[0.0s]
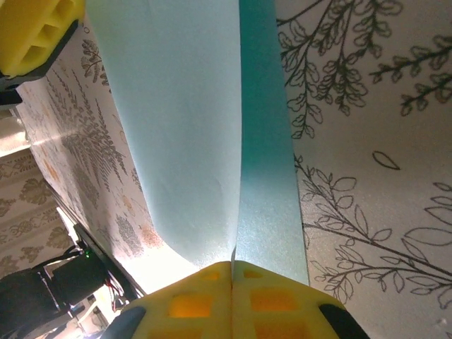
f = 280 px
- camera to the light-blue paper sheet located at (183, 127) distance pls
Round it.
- 10 cm
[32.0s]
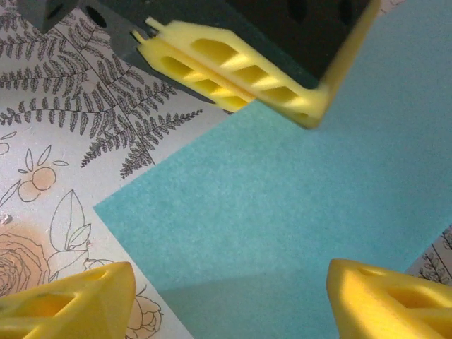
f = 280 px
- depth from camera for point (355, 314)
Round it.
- 8 cm
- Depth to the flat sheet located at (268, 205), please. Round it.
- 10 cm
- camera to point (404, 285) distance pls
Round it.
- 7 cm
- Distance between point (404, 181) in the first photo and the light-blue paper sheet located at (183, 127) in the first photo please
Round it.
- 7 cm
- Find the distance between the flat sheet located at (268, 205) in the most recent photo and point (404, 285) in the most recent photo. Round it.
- 5 cm
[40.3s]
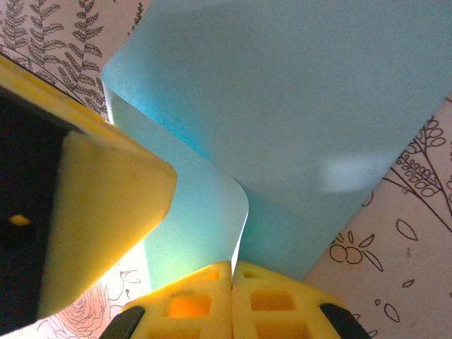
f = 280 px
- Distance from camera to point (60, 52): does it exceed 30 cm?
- nope
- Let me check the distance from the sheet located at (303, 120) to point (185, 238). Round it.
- 6 cm
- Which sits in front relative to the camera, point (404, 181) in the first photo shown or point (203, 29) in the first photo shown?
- point (404, 181) in the first photo shown
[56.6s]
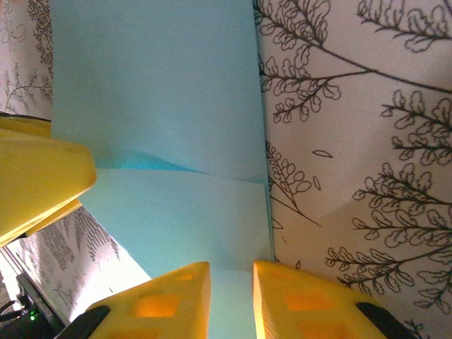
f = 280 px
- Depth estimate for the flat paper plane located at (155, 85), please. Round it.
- 9 cm
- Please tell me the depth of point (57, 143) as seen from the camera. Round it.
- 9 cm
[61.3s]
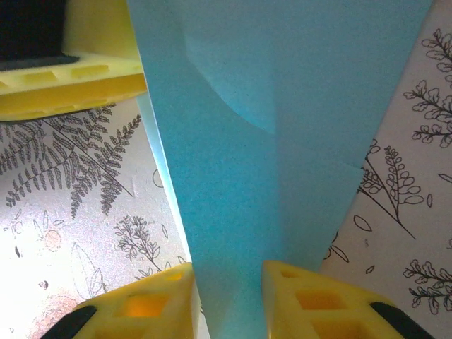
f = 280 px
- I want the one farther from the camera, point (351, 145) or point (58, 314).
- point (58, 314)
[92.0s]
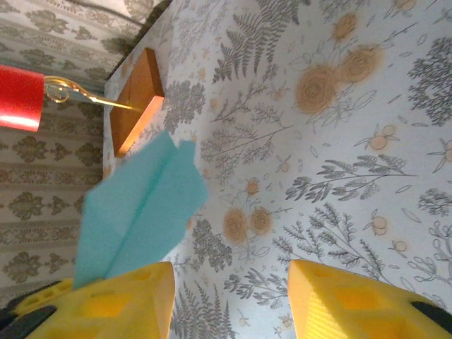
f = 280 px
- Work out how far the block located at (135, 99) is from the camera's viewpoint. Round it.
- 53 cm
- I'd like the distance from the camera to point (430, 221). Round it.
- 18 cm
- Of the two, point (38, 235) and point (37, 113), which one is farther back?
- point (38, 235)
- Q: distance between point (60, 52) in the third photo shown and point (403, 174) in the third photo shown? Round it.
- 15 cm
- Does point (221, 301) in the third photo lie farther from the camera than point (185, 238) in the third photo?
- nope
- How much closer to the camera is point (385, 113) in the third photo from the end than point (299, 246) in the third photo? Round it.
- 3 cm
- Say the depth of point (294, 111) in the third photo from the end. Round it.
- 7 cm
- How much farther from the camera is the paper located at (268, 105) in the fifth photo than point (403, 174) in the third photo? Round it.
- 2 cm
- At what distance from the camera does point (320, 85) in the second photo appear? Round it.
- 7 cm
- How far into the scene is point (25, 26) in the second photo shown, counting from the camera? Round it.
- 14 cm
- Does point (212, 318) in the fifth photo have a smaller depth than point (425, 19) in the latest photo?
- yep
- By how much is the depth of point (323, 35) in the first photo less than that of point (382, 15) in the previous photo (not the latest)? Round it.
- 3 cm
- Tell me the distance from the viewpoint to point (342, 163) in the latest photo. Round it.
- 23 cm
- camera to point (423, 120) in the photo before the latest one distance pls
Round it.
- 8 cm
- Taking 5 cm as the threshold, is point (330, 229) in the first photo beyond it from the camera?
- yep
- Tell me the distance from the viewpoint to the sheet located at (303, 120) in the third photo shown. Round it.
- 8 cm
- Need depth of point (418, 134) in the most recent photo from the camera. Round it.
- 19 cm
